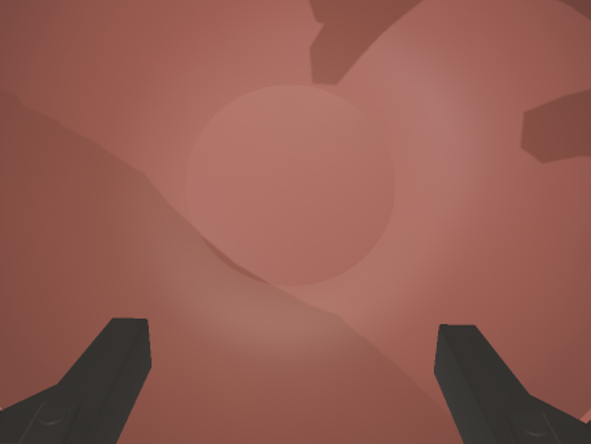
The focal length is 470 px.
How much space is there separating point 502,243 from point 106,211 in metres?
0.14

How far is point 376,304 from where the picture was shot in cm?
19.1

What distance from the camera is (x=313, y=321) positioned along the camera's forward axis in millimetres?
196

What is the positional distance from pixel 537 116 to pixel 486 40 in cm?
2.8

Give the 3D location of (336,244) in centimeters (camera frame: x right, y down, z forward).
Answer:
(1.6, 0.9, 18.7)

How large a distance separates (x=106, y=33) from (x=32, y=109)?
0.03m

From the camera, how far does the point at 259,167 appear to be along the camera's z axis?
0.579ft

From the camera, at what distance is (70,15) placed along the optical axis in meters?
0.13

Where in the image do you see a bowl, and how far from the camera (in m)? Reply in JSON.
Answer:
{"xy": [292, 166], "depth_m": 0.176}

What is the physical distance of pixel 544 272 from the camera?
0.511ft

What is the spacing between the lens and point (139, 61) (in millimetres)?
152

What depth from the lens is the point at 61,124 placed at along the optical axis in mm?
151

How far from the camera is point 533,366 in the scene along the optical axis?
15.6cm

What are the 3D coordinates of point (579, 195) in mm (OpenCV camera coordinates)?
(85, -8, 142)
